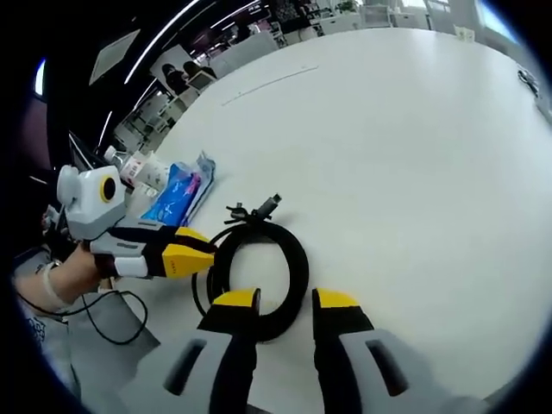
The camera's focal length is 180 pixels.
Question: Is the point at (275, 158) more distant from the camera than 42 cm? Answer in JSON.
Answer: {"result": false}

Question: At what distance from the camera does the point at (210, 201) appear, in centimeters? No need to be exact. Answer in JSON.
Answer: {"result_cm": 23}

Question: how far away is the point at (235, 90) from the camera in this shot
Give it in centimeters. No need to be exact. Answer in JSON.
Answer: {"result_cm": 48}

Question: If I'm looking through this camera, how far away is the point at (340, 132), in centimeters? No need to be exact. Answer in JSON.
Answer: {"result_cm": 19}

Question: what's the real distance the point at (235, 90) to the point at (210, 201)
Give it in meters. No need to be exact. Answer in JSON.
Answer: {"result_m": 0.46}

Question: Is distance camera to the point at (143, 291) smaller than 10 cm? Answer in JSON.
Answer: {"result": false}

